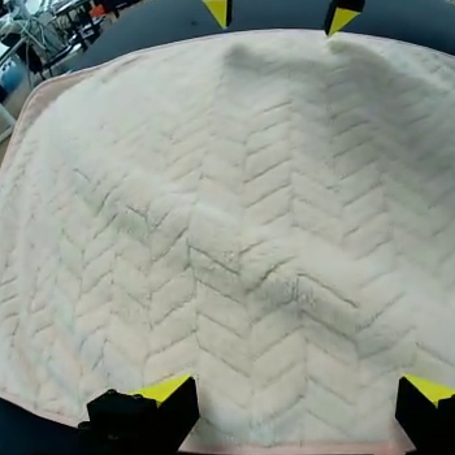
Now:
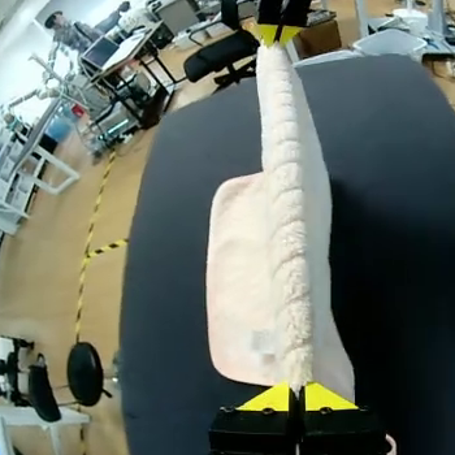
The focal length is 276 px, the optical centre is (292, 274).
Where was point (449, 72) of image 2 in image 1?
hidden
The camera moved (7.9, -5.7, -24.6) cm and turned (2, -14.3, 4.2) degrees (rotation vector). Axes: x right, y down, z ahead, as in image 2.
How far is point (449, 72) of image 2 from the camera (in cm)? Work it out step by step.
Match in image 1: hidden, so can't triangulate
Depth by eye ≈ 122.8 cm
